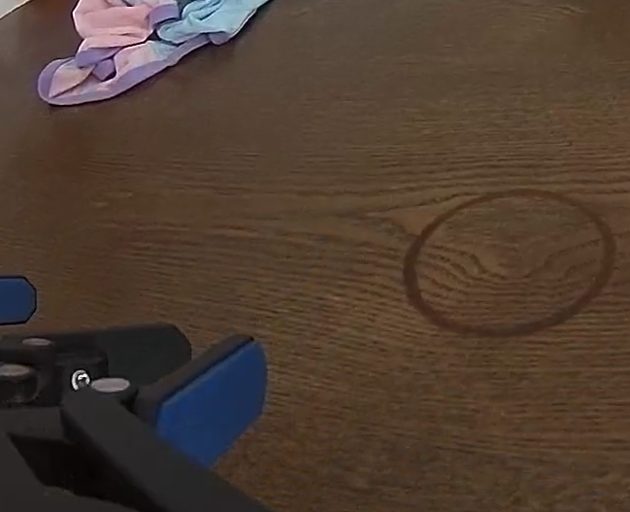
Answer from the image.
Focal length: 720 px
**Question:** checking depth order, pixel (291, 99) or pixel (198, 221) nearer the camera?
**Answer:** Pixel (198, 221)

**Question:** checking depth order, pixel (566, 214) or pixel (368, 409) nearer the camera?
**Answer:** Pixel (368, 409)

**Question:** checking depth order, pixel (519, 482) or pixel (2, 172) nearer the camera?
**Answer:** Pixel (519, 482)

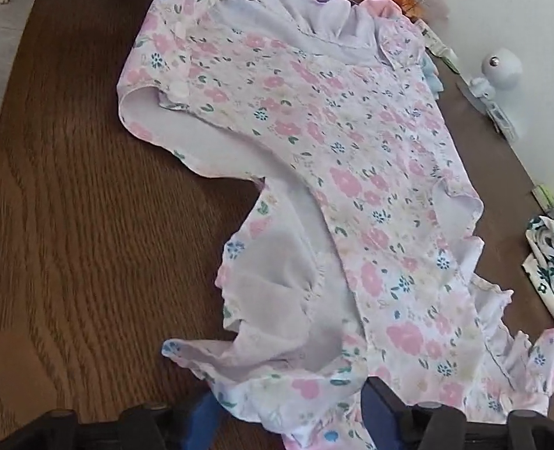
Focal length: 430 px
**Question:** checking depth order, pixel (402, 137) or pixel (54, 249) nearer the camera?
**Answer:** Pixel (54, 249)

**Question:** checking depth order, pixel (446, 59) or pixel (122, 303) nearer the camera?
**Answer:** Pixel (122, 303)

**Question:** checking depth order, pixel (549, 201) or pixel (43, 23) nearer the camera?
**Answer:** Pixel (43, 23)

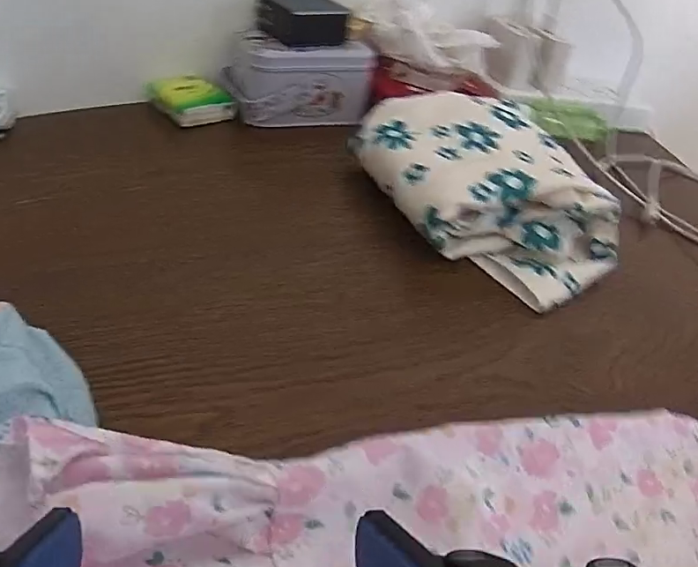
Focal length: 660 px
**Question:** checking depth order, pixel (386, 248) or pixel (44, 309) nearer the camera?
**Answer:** Pixel (44, 309)

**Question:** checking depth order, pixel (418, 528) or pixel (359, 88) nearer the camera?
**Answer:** Pixel (418, 528)

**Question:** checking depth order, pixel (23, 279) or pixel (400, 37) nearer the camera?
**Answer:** Pixel (23, 279)

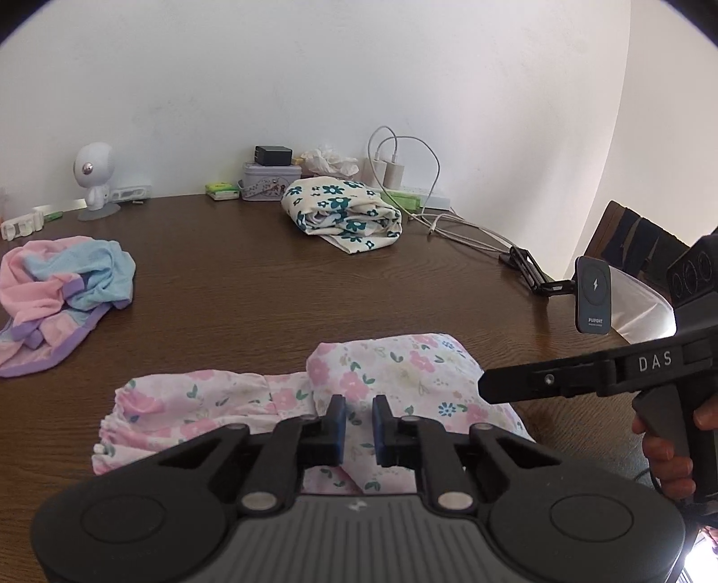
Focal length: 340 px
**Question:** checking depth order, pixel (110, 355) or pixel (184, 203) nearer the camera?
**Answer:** Pixel (110, 355)

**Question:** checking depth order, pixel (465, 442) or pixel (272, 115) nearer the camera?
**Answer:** Pixel (465, 442)

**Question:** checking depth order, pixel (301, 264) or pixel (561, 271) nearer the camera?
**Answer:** Pixel (301, 264)

